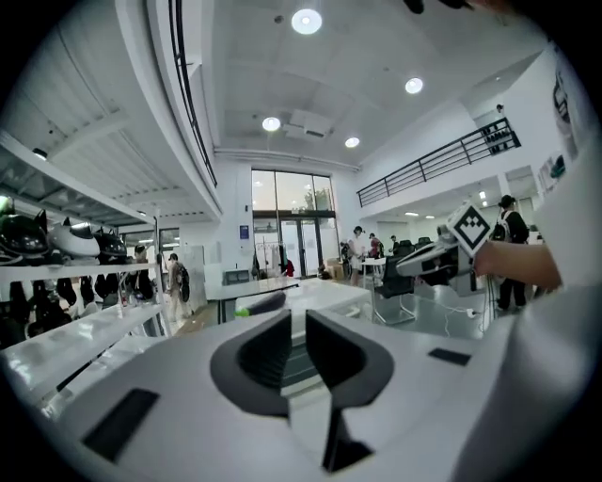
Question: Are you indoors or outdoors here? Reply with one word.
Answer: Indoors

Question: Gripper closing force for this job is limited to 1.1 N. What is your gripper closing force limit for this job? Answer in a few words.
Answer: 1.1 N

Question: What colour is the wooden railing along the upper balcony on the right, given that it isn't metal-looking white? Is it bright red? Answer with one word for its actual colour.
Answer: Black

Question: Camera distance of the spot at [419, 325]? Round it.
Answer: 1.4 m

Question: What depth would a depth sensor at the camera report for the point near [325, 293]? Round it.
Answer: 0.5 m

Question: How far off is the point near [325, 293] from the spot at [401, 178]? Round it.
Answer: 5.6 m

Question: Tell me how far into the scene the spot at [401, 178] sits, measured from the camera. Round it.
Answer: 4.2 m

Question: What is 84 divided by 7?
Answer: 84 divided by 7 is 12.

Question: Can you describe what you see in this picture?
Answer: A wide fisheye view shows a bright, high-ceilinged white room with a gripper in front, shelves of dark items on the left, several people, tables and chairs, and glass doors at the back.

